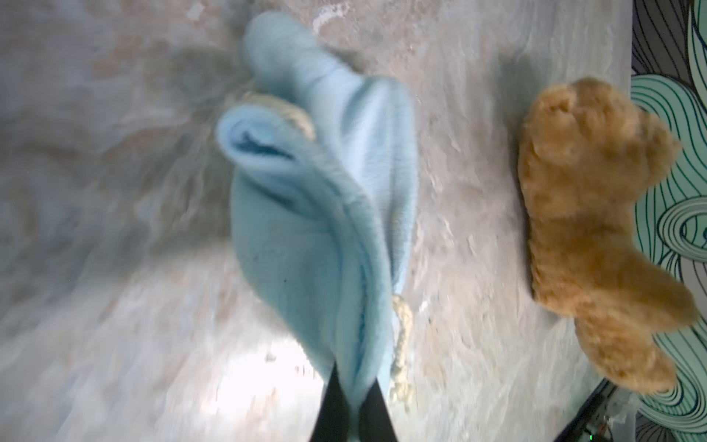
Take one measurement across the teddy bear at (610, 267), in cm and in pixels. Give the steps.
Real size: about 29.9 cm
Edge pixels: (590, 78), (623, 387)
Size in the image = sqrt((623 - 590)^2 + (387 - 78)^2) = 311 px
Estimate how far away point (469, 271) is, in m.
0.249
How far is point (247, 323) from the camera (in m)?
0.150
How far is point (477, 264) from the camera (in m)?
0.254
